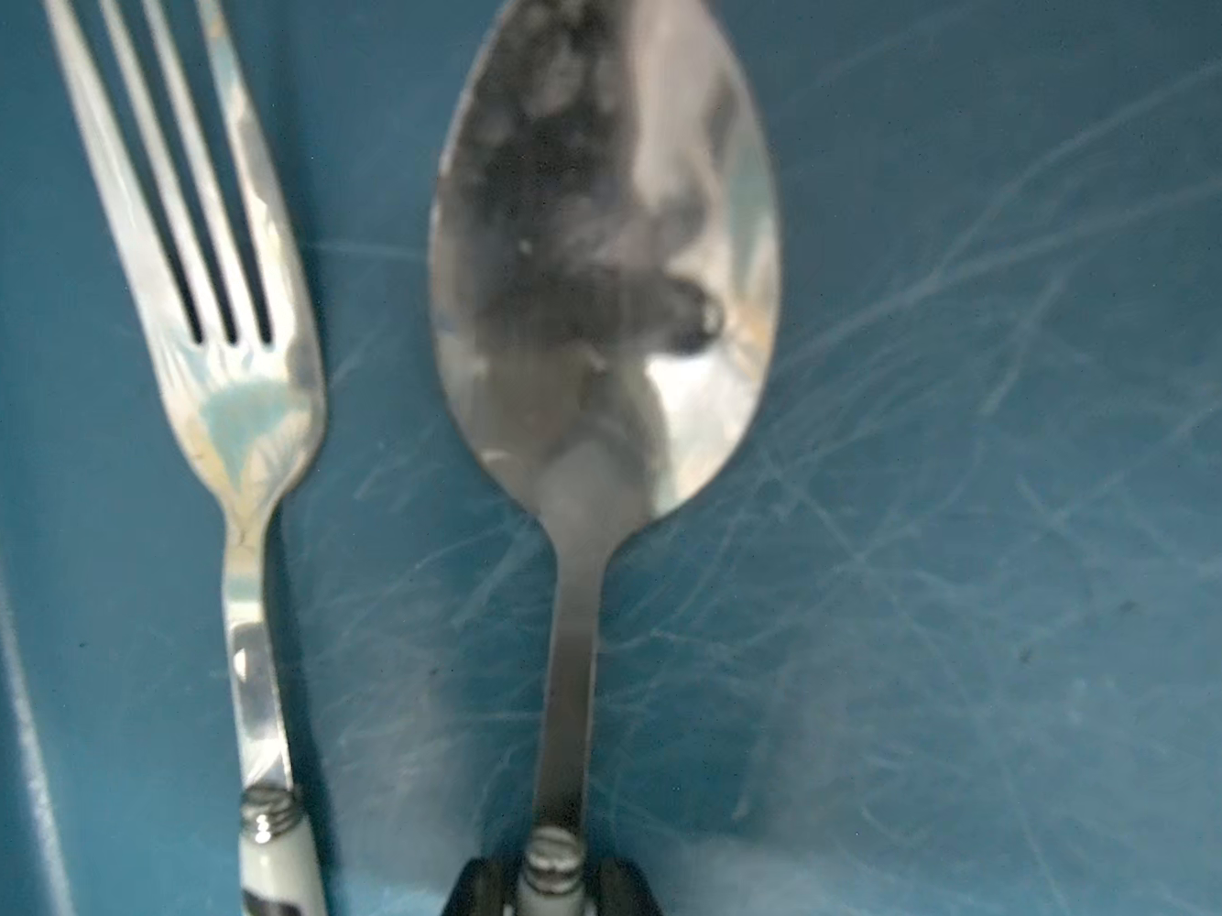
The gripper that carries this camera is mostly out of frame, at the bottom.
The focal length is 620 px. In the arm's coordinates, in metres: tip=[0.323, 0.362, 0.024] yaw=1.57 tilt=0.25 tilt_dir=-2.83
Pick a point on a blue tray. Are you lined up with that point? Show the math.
Blue tray: pixel (1016, 765)
Where the gripper would land: (552, 894)
Offset right in the picture: about 0.065 m
Offset up in the picture: about 0.023 m
Picture right, in the arm's axes = (cos(yaw), sin(yaw)) = (cos(1.57), sin(1.57)) = (0.001, 1.000)
Picture up, in the arm's axes = (-sin(yaw), cos(yaw)) = (-1.000, 0.001)
Move = offset right * picture right + offset up * picture up = 0.065 * (0.001, 1.000) + 0.023 * (-1.000, 0.001) = (-0.023, 0.065) m
New position = tip + move = (0.323, 0.362) + (-0.023, 0.065) = (0.300, 0.427) m
Length of the move = sqrt((-0.023)^2 + 0.065^2) = 0.069 m
Lined up (within 0.02 m)? 0.069 >= 0.02, so no
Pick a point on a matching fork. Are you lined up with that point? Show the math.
Matching fork: pixel (223, 303)
Where the gripper would land: (552, 894)
Offset right in the picture: about -0.042 m
Offset up in the picture: about 0.080 m
Picture right, in the arm's axes = (cos(yaw), sin(yaw)) = (cos(1.57), sin(1.57)) = (0.001, 1.000)
Picture up, in the arm's axes = (-sin(yaw), cos(yaw)) = (-1.000, 0.001)
Move = offset right * picture right + offset up * picture up = -0.042 * (0.001, 1.000) + 0.080 * (-1.000, 0.001) = (-0.080, -0.042) m
New position = tip + move = (0.323, 0.362) + (-0.080, -0.042) = (0.243, 0.320) m
Length of the move = sqrt((-0.080)^2 + (-0.042)^2) = 0.090 m
Lined up (within 0.02 m)? 0.090 >= 0.02, so no
